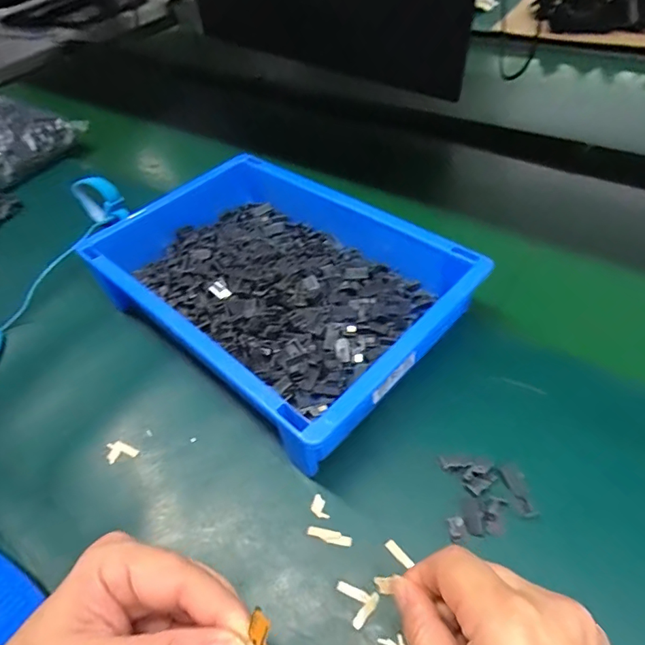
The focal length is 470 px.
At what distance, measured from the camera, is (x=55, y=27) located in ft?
4.126

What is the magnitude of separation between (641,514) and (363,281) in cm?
26.2

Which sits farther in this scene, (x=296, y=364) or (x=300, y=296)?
(x=300, y=296)

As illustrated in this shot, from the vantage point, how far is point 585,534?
0.292 metres

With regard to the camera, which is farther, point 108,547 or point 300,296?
point 300,296

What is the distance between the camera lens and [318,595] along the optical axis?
285 mm

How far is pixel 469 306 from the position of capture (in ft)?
1.366

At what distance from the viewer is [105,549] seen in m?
0.186

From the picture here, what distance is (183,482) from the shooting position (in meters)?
0.345

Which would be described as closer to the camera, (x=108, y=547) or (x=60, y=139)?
(x=108, y=547)

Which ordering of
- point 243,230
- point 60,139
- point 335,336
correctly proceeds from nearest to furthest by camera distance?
point 335,336, point 243,230, point 60,139

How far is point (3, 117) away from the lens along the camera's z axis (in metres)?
0.662

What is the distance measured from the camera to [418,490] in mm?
313

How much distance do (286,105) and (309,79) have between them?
0.063 meters

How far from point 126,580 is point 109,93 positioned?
128.2 centimetres

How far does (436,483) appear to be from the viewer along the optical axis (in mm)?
313

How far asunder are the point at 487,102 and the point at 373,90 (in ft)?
0.520

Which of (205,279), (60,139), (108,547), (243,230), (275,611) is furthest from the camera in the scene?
(60,139)

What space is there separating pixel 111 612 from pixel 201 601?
0.111 feet

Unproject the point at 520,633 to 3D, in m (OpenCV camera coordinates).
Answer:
(0.064, 0.100, 0.150)

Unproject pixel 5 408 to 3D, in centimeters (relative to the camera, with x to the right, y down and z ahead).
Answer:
(-28.1, 7.6, 41.2)

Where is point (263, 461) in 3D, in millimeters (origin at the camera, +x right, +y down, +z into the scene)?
(-43, 103, 343)

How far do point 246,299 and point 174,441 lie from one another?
13.2 centimetres
